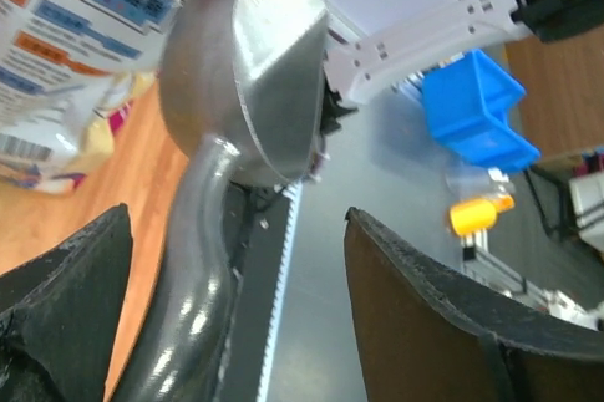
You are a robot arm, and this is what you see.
Tell the distance of the fingers tips to the grey metal scoop at [242, 82].
5.0 cm.
